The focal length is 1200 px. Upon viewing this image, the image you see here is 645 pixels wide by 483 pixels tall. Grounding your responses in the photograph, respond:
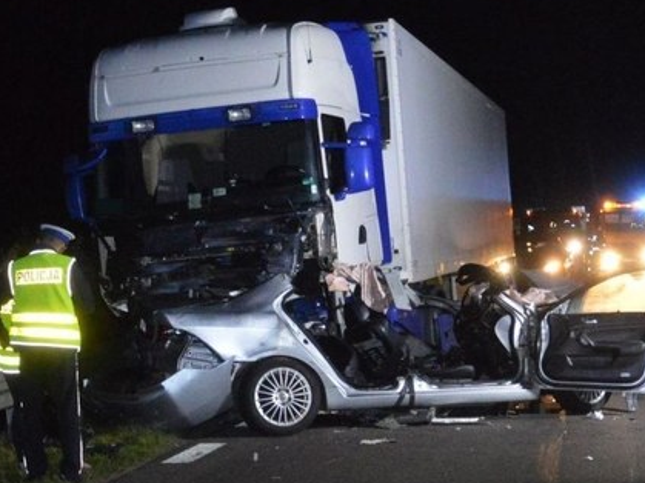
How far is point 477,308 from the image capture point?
1065cm

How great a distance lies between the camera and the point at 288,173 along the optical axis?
422 inches

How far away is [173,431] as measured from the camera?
10149 mm

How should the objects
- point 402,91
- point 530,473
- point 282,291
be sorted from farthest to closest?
point 402,91 → point 282,291 → point 530,473

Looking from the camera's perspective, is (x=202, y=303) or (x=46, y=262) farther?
(x=202, y=303)

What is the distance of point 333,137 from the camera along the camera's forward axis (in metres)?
11.2

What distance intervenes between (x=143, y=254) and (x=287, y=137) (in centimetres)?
166

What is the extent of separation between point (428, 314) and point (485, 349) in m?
0.93

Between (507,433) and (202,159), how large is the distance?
3771 millimetres

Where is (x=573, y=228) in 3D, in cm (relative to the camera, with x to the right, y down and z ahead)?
(682, -36, 3232)

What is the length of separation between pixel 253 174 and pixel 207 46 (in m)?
1.34

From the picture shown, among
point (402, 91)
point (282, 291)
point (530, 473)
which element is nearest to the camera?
point (530, 473)

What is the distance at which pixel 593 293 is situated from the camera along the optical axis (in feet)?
32.8

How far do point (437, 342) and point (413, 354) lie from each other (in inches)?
16.9

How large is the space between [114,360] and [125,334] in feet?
0.91

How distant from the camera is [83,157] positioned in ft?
37.1

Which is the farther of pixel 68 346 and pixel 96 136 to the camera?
pixel 96 136

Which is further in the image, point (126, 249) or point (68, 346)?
point (126, 249)

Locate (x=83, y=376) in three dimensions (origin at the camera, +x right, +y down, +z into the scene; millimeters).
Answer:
(-2019, 1141, 10189)

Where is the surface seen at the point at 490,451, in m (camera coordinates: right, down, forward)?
(1.27, 1.59, 8.96)

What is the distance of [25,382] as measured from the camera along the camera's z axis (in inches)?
330

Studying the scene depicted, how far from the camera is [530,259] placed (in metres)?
27.8

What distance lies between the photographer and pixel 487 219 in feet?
64.8
